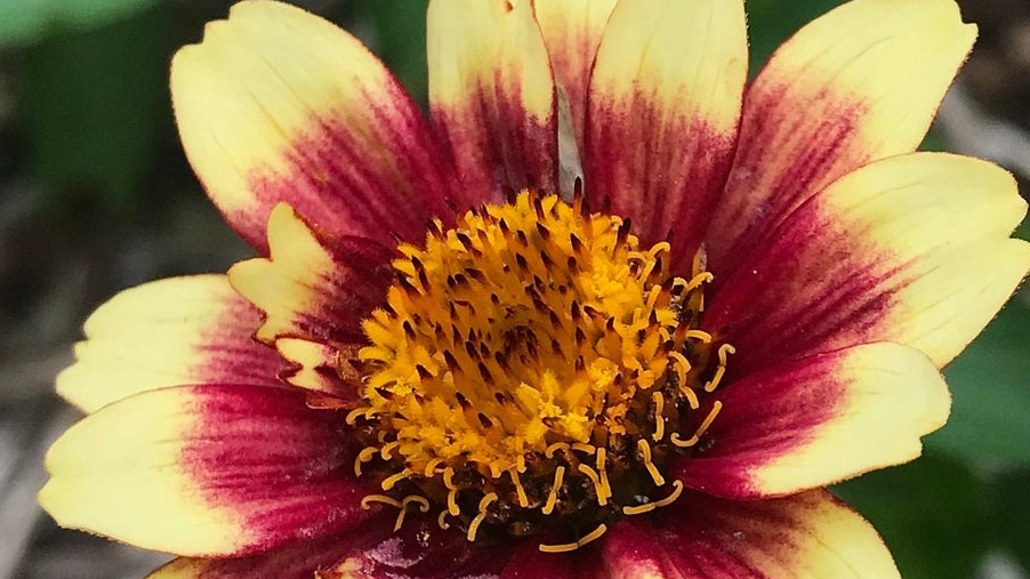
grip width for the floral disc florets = 15 millimetres
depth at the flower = 145 millimetres
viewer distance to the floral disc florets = 145 millimetres
